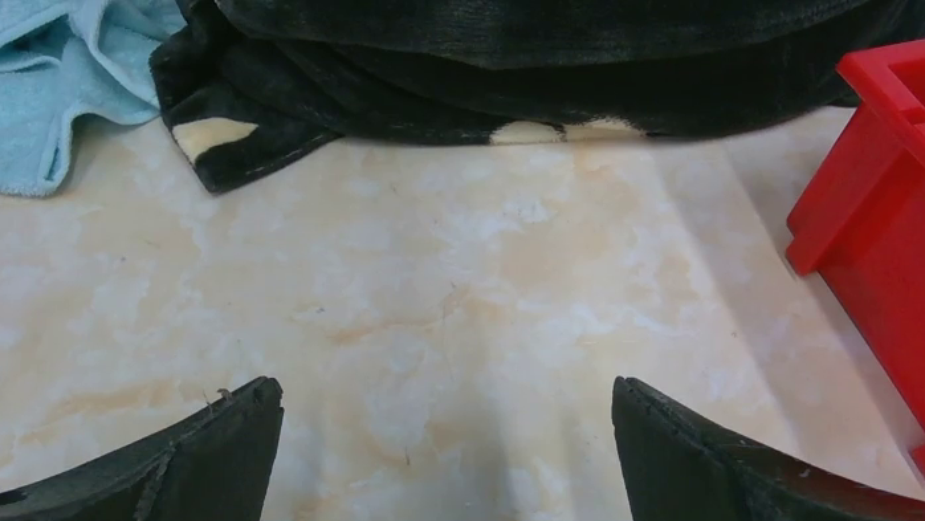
**Question:** gap between jaw tips and the red box seen at (892, 218) (millimetres)?
**Answer:** 167 mm

